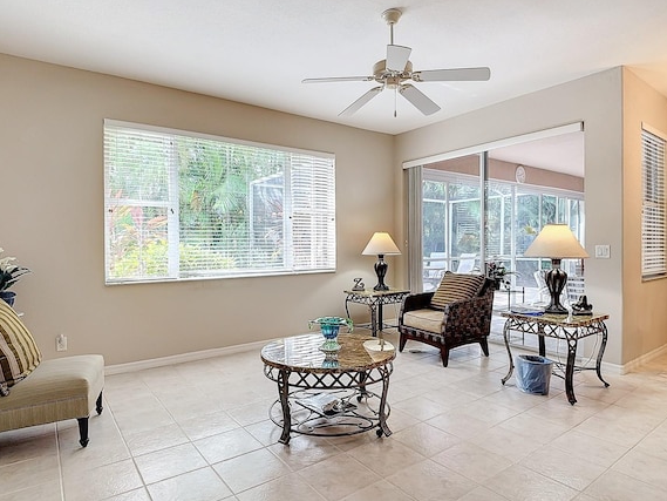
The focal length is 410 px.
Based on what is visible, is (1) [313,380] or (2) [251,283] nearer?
(1) [313,380]

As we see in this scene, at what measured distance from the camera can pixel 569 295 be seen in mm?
4362

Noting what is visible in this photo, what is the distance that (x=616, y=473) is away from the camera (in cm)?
222

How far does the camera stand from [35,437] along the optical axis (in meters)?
2.70

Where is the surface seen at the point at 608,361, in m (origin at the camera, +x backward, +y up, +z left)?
(-3.90, -1.04, -2.59)

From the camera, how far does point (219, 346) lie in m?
4.62

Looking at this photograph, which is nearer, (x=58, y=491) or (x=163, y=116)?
(x=58, y=491)

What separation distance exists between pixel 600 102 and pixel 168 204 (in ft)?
14.3

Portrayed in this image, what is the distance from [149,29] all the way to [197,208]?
1817mm

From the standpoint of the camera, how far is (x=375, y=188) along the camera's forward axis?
6.01 m

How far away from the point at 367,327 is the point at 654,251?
3.44 m

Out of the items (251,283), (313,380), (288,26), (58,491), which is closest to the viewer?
(58,491)

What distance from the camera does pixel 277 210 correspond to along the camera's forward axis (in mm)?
5081

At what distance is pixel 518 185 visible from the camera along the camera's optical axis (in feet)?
16.1

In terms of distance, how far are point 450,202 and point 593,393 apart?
2.88m

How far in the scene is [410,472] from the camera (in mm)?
2240

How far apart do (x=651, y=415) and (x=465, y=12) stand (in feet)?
10.2

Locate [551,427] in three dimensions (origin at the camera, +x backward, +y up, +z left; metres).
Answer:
(-2.76, -1.17, -1.44)

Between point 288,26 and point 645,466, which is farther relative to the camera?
point 288,26

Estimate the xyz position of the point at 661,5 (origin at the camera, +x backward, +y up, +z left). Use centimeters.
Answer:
(-276, 167, -223)

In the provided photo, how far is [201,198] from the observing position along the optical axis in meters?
4.48

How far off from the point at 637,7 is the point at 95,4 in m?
3.67

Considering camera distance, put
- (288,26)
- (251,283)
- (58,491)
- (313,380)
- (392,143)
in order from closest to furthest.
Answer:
(58,491) → (288,26) → (313,380) → (251,283) → (392,143)
